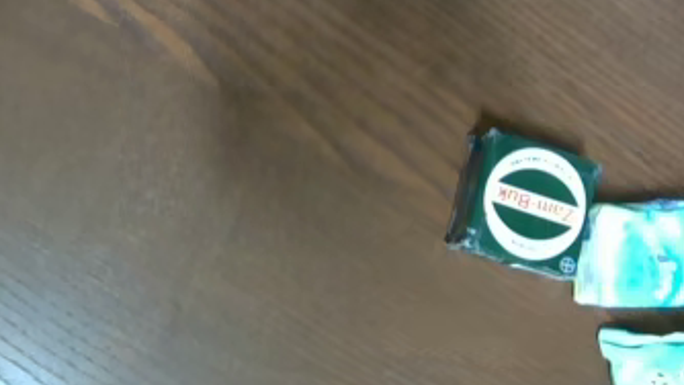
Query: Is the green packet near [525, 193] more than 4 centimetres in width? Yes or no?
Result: yes
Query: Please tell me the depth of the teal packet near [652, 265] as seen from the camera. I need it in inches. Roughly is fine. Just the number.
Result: 13
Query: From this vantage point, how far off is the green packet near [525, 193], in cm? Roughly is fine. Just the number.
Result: 33
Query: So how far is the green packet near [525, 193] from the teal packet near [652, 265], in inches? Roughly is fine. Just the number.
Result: 3
